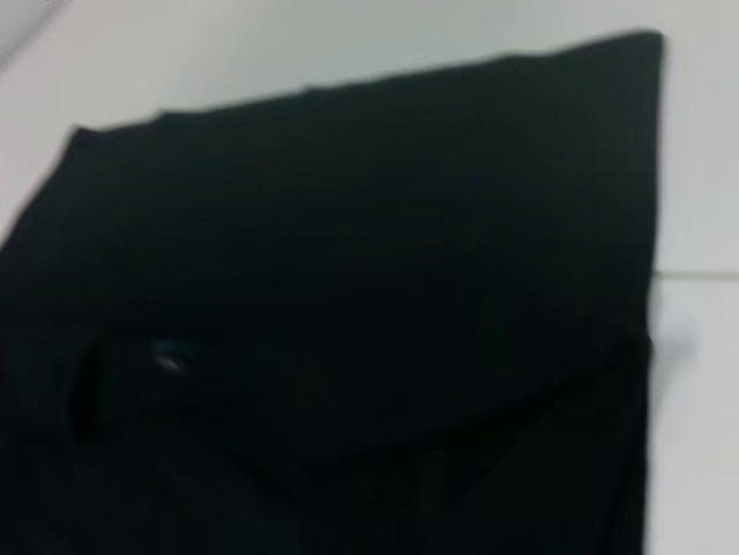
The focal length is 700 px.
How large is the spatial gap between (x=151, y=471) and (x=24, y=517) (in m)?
0.081

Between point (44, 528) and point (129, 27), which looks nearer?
point (44, 528)

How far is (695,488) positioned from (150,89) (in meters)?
0.605

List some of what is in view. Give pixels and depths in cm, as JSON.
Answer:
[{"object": "shirt", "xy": [348, 290], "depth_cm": 42.1}, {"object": "small pale label", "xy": [171, 357], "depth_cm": 43.7}]

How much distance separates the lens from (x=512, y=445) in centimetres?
32.3

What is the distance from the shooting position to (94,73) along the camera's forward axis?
0.771 metres

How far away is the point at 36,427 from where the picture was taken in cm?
44.2

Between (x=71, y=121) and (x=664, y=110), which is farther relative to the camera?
(x=71, y=121)

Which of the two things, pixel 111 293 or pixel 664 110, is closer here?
pixel 664 110

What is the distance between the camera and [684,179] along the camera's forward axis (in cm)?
38.4

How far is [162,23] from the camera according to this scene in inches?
31.23

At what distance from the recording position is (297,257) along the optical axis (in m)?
0.457

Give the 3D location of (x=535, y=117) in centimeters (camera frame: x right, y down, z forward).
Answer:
(10.4, -10.7, 46.1)

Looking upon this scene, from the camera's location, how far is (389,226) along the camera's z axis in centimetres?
44.4

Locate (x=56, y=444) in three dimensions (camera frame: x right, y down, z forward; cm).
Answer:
(-19.3, 9.9, 42.6)

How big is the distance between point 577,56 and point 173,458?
0.369 metres

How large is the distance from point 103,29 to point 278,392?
64.3 centimetres

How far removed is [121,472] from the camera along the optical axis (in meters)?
0.394
